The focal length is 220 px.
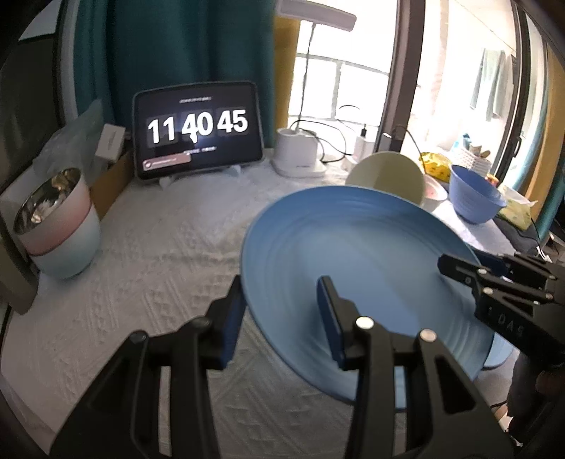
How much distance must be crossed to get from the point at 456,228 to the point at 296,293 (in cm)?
39.0

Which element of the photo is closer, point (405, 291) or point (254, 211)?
point (405, 291)

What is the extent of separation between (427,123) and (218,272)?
8.266ft

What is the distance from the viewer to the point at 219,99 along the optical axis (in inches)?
13.75

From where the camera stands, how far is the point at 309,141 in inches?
15.88

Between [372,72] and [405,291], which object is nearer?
[405,291]

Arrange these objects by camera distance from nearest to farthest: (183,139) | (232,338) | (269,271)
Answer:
(232,338)
(269,271)
(183,139)

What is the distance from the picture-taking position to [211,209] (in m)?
0.304

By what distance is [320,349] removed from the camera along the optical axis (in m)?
0.102

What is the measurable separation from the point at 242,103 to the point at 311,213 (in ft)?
1.035

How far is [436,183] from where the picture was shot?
34.0cm

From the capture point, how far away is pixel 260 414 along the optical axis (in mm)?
120

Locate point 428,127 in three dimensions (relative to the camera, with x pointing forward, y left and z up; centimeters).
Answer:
(175.4, -159.6, 109.2)

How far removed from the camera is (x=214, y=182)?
0.360 metres

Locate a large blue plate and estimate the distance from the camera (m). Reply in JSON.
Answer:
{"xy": [357, 268], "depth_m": 0.154}

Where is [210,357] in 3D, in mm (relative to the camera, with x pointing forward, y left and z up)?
(64, 25, -46)

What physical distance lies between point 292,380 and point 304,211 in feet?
0.464

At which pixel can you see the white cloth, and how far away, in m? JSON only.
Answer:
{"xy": [148, 254], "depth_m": 0.227}

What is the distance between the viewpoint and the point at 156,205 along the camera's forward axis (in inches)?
11.69
